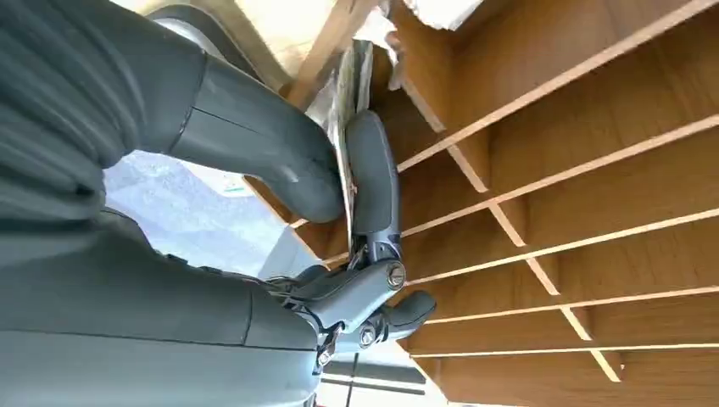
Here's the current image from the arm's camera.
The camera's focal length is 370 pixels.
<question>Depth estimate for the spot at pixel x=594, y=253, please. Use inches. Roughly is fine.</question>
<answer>Roughly 6 inches</answer>
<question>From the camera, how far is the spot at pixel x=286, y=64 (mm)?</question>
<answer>Roughly 204 millimeters</answer>
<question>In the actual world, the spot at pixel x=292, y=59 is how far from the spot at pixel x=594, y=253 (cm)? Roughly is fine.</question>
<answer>Roughly 17 centimeters</answer>
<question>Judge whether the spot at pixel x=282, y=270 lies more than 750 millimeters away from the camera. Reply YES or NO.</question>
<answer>YES</answer>
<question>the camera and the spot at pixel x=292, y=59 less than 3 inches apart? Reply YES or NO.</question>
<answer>NO</answer>
